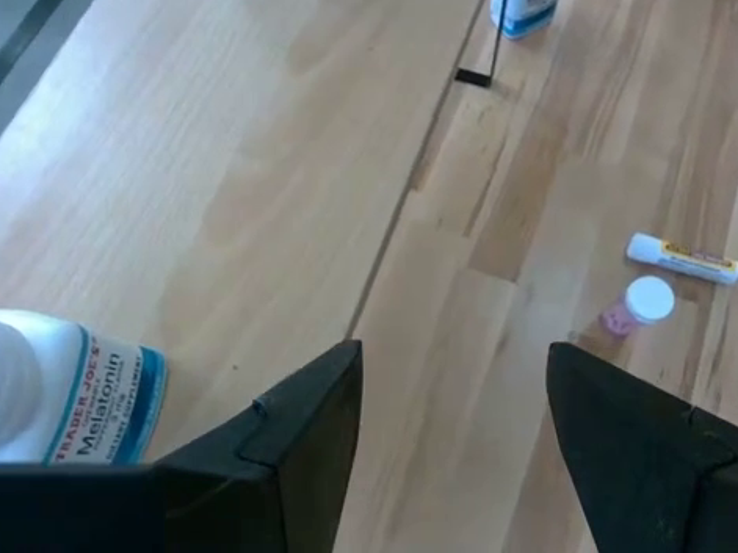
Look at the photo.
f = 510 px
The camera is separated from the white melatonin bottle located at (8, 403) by fourteen centimetres.
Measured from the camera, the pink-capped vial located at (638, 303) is twenty-eight centimetres away.
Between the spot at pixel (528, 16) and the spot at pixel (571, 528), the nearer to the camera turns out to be the spot at pixel (571, 528).
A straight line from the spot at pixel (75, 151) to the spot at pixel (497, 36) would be thirty-two centimetres long.
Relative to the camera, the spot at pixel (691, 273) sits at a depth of thirty-three centimetres.
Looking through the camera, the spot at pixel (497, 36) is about forty-one centimetres away.
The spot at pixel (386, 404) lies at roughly thirty-four centimetres from the camera.
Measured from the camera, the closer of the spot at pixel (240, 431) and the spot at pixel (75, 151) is the spot at pixel (240, 431).
